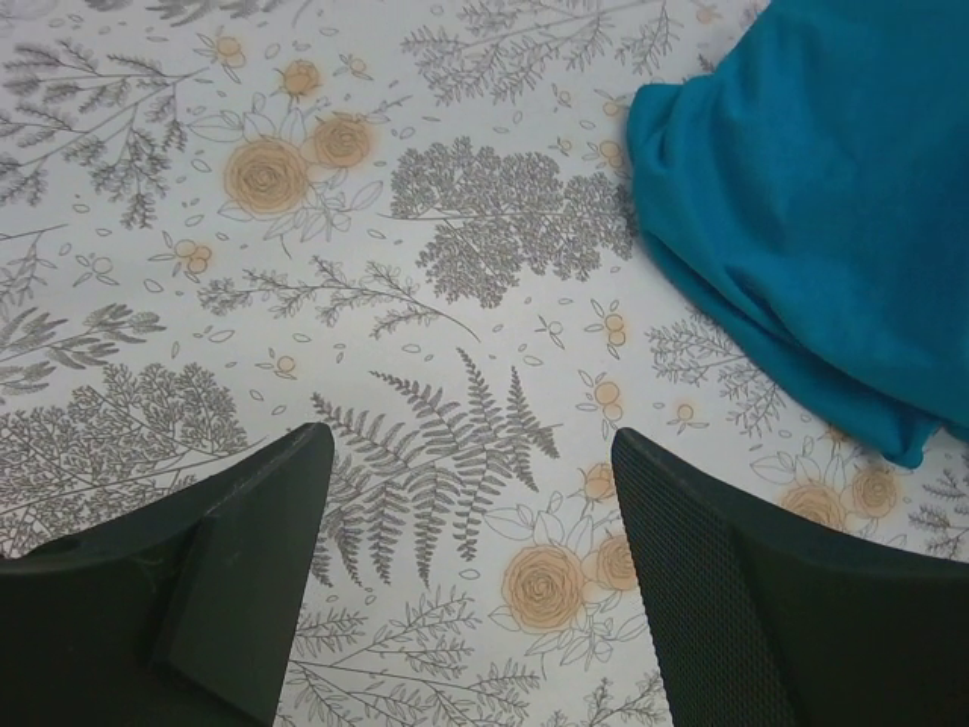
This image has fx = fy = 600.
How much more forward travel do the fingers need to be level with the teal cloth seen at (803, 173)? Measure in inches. approx. 7.0 inches
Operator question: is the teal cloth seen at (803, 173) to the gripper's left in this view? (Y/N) N
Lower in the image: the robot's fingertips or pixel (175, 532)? pixel (175, 532)
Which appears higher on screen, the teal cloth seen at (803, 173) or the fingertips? the teal cloth seen at (803, 173)
